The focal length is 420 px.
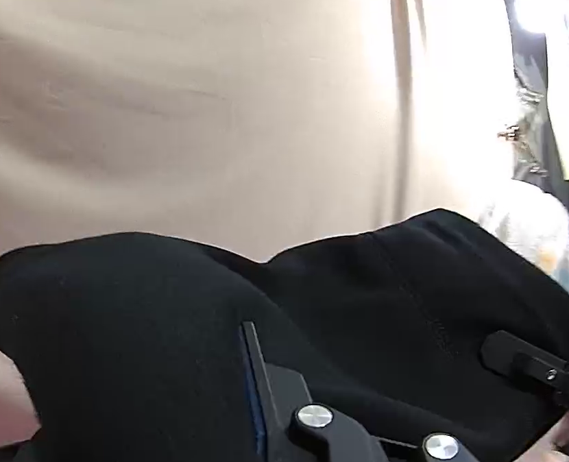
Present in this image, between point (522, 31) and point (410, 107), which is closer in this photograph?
point (410, 107)

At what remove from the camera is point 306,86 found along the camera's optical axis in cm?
54.6

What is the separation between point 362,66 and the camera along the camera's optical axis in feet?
1.956

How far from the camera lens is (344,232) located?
2.074 ft

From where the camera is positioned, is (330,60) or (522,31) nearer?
(330,60)

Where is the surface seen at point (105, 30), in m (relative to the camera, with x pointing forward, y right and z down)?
(0.397, -0.188, -0.224)

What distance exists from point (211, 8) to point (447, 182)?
20.15 inches

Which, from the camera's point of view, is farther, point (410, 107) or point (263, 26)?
point (410, 107)

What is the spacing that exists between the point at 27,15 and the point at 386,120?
20.80 inches

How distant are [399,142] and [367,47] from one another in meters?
0.162

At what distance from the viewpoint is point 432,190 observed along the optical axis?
2.372 ft

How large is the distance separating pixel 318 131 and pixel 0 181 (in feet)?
1.335

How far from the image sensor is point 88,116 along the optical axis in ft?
1.324

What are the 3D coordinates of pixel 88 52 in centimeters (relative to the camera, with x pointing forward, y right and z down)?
(39.0, -20.5, -19.6)

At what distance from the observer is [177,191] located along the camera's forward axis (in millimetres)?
473

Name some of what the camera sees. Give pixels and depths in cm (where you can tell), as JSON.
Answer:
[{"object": "beige curtain", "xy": [98, 55], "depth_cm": 39.7}, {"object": "black pants", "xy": [159, 398]}]

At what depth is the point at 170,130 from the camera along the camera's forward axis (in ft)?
1.495

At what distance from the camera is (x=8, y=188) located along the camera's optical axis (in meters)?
0.368
